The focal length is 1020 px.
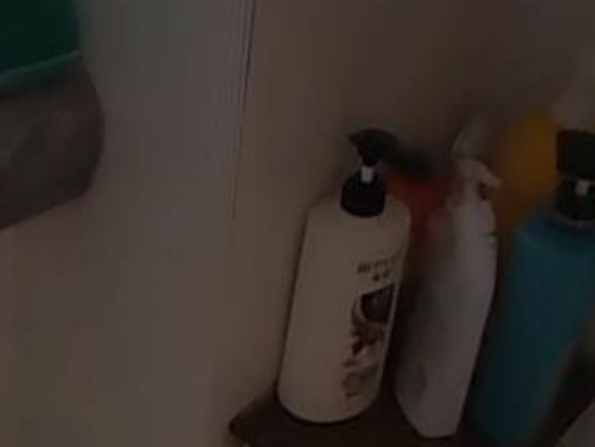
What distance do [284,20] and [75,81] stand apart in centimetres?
17.6

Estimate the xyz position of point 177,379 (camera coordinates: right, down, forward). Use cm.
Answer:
(-13.6, 17.8, 115.3)

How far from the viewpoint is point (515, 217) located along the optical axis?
84.0cm

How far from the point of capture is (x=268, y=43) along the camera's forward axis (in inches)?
32.04

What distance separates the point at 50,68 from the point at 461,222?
0.357 meters

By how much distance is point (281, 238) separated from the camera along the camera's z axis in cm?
109.6

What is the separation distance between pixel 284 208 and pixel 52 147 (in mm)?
282

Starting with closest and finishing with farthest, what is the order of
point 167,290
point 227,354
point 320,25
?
1. point 320,25
2. point 167,290
3. point 227,354

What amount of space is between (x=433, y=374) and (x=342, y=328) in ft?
0.345

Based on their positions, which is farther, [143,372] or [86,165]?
[143,372]

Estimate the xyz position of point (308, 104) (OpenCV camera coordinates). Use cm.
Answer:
(1.0, -11.1, 95.6)

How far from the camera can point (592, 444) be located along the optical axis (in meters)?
1.090

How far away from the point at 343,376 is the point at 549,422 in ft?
0.631

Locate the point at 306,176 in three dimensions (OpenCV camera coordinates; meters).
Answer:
(0.009, -0.049, 1.051)

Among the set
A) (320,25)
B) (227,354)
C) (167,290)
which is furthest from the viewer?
(227,354)

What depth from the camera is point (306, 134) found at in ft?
3.258

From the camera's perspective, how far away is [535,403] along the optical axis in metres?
0.925

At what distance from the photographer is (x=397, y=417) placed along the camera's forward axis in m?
0.945

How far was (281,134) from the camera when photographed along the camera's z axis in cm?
95.7

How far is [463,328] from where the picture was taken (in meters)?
0.893

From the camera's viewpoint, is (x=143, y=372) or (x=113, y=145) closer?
(x=113, y=145)

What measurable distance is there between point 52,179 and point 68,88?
4.16 inches

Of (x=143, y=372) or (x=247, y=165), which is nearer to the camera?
(x=247, y=165)
